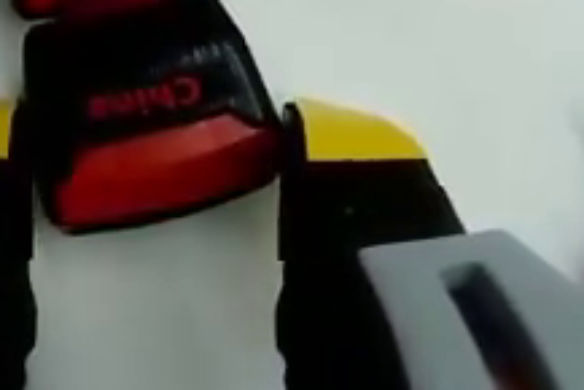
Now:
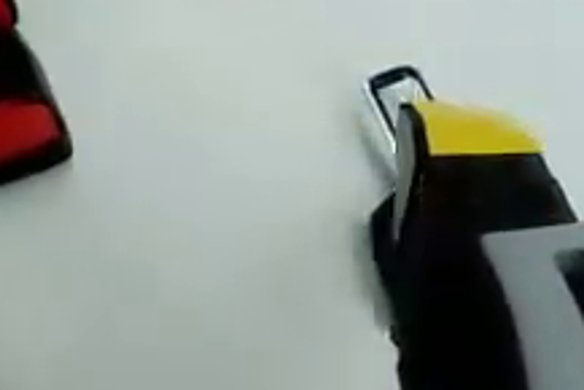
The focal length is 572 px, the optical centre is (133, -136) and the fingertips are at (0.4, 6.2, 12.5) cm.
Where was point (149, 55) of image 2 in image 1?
[369, 32]
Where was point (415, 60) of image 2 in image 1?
out of view
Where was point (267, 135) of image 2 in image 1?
[509, 151]
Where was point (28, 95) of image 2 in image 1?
[242, 104]
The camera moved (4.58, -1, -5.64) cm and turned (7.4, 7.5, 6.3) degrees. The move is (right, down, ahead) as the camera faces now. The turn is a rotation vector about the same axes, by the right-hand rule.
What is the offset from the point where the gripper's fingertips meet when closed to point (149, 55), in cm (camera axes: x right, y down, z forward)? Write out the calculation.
Same point in image 1: (369, 32)
Lens distortion: too large to triangulate
Estimated depth ≈ 20.1 cm
Right of the camera ≈ 0.6 cm
Down from the camera ≈ 7.0 cm
Offset = (right, down, depth) - fingertips = (0.6, 7.0, 20.1) - (0.4, 6.2, 12.5) = (0.2, 0.8, 7.6) cm
Between the fingers? no
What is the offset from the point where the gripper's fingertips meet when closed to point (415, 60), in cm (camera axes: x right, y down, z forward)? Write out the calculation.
Same point in image 1: out of view, so can't triangulate
Estimated depth ≈ 18.8 cm
Right of the camera ≈ 10.7 cm
Down from the camera ≈ 7.4 cm
Offset = (right, down, depth) - fingertips = (10.7, 7.4, 18.8) - (0.4, 6.2, 12.5) = (10.3, 1.2, 6.3) cm
Between the fingers? no
